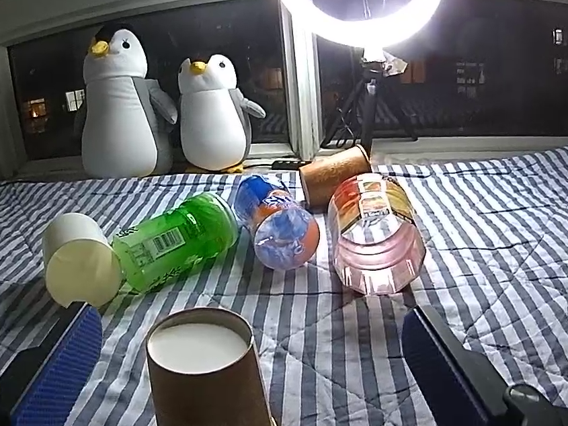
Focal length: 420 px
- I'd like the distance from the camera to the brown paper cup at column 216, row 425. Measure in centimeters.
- Somewhere near 17.6cm.
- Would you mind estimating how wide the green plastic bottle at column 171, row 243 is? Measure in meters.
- 0.062m
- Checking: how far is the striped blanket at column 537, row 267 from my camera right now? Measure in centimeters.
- Maybe 33.0cm.
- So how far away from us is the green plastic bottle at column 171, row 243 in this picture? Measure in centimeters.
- Roughly 38.6cm from the viewpoint.
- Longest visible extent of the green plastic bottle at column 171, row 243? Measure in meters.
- It's about 0.124m long.
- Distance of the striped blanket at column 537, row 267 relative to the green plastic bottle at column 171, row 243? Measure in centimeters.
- That's roughly 35.9cm.
